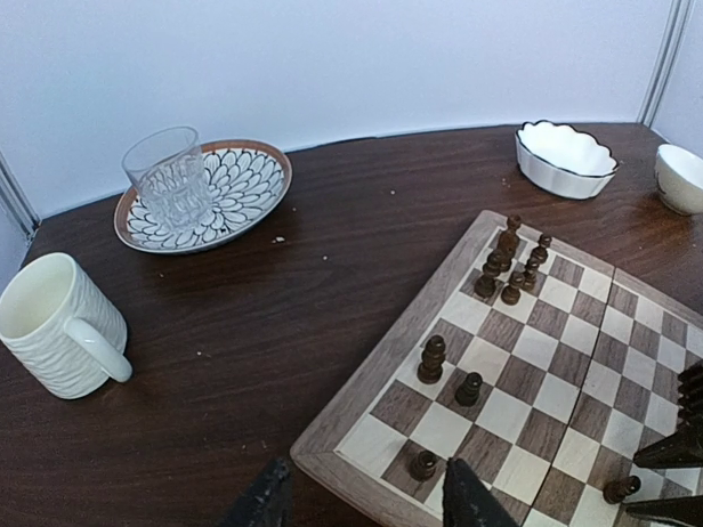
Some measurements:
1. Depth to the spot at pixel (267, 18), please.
Close to 0.398m.
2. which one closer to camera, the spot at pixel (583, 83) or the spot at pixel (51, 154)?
The spot at pixel (51, 154), it seems.
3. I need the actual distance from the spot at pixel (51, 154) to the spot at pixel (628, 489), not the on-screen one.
About 0.705m.
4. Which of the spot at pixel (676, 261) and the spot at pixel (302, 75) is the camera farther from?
I'd go with the spot at pixel (302, 75).
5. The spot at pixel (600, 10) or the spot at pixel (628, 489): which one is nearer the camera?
The spot at pixel (628, 489) is nearer the lens.
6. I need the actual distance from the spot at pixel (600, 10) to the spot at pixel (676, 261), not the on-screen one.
Around 0.446m, point to point.
